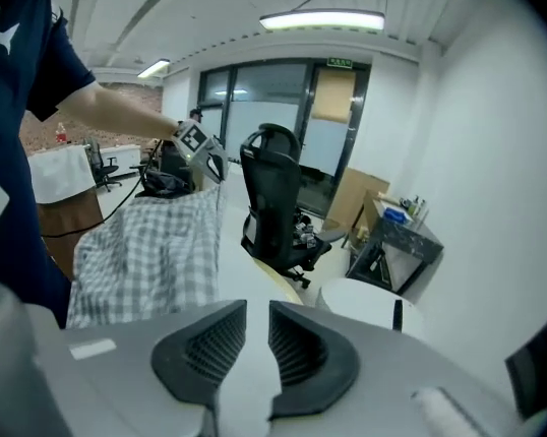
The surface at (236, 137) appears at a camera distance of 296 cm.
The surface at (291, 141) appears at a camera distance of 60 cm.
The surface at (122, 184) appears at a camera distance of 246 cm.
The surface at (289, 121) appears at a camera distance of 243 cm.
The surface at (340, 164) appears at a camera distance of 236 cm.
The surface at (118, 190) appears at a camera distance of 220 cm.
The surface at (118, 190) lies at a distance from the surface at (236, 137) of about 269 cm.
